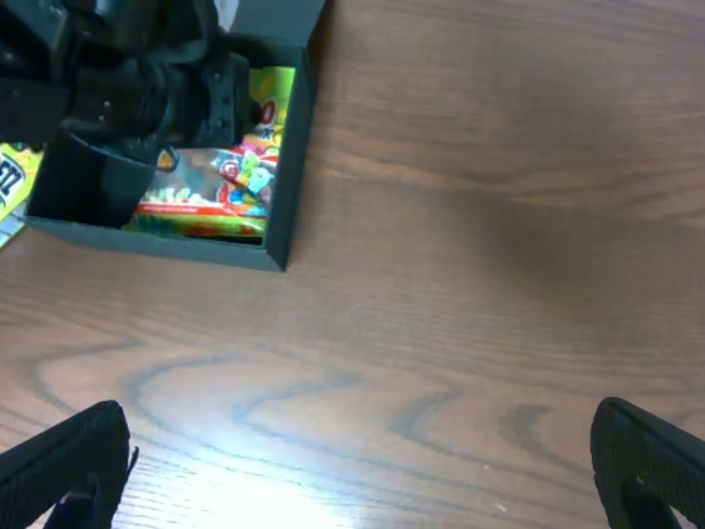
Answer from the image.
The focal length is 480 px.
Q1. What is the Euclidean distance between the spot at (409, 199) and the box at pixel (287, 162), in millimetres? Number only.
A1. 122

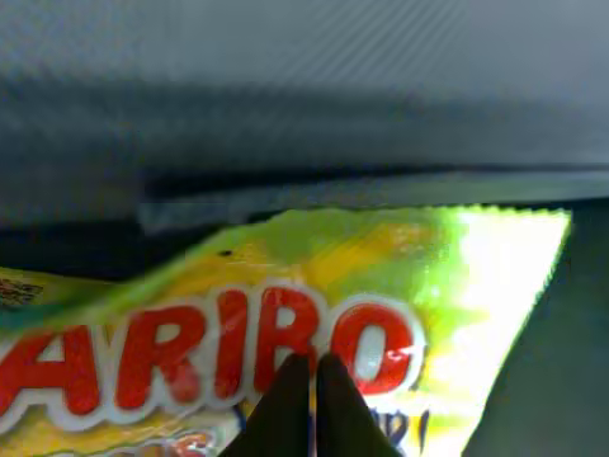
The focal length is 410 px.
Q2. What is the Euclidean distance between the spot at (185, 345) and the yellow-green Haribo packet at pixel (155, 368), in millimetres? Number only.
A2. 8

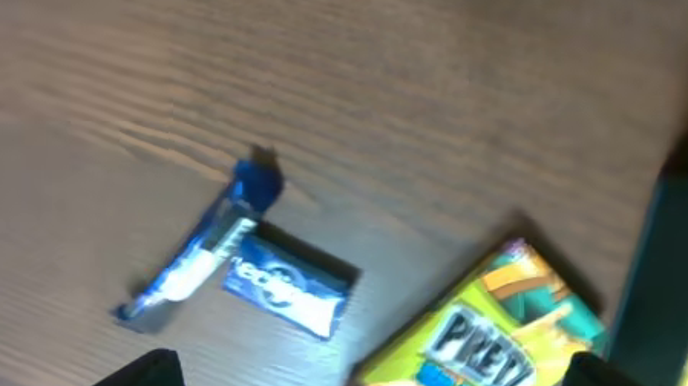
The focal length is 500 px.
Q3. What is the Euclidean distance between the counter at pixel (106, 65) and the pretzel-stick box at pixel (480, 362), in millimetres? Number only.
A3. 312

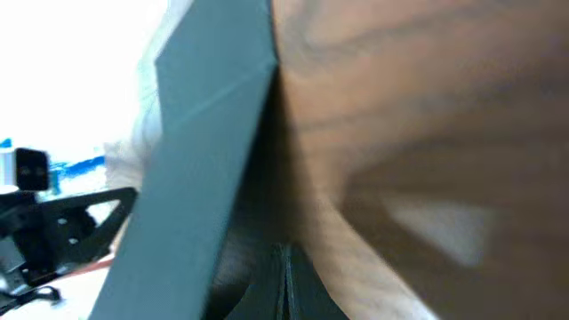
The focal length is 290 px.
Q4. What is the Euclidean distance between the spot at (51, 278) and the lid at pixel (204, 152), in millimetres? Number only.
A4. 223

